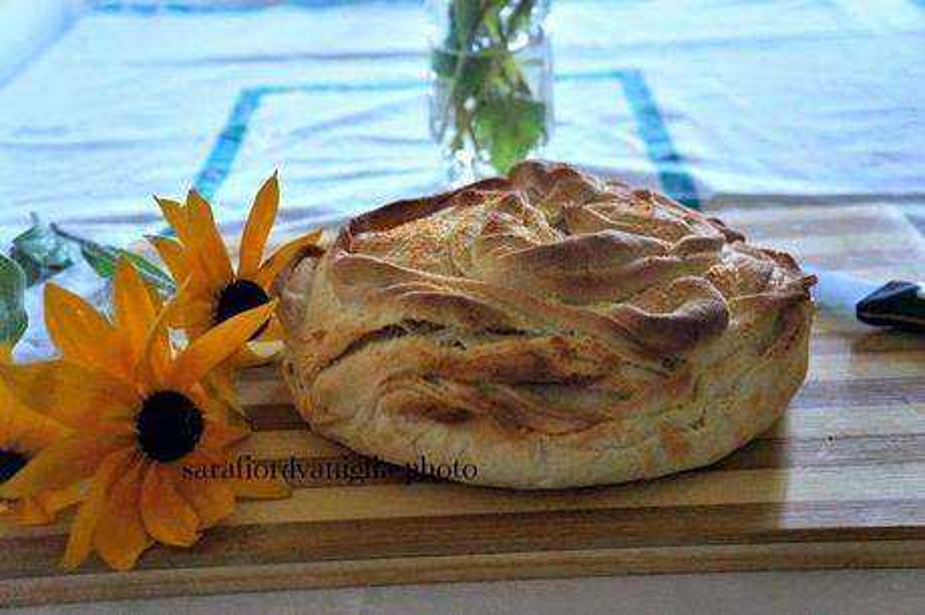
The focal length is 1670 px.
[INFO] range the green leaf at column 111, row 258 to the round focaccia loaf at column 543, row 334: 9.9 in
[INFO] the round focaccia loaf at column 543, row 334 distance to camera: 25.5 in
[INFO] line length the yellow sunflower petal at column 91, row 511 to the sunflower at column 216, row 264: 5.2 in
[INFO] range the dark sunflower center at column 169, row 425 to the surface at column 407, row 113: 21.1 in
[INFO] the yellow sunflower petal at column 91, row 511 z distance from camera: 24.2 in
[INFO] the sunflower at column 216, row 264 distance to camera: 27.7 in
